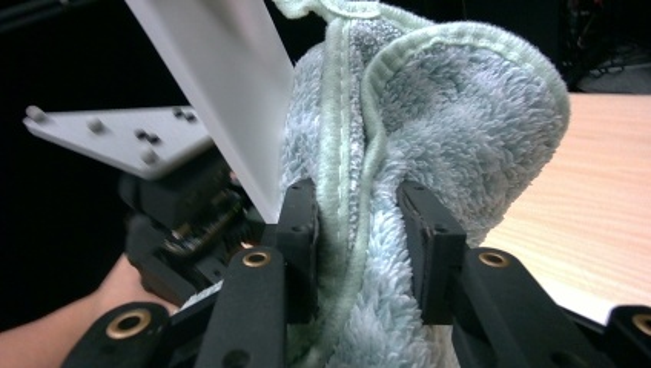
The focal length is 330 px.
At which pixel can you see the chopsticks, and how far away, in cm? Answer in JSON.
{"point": null, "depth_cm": null}
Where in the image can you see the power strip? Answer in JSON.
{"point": null}
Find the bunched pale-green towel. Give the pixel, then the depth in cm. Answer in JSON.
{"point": [429, 131], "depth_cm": 10.7}
